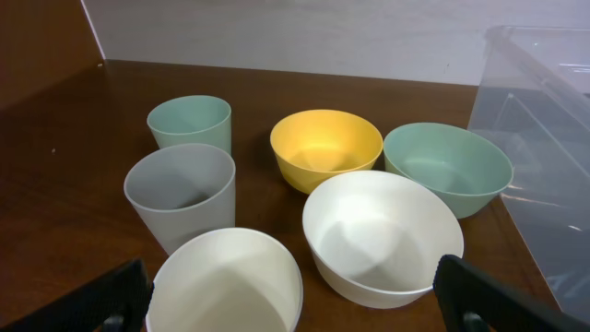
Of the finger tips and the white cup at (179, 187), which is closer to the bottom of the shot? The finger tips.
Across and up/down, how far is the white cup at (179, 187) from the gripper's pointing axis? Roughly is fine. 10 centimeters left, 6 centimeters down.
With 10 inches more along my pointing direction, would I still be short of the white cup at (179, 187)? No.
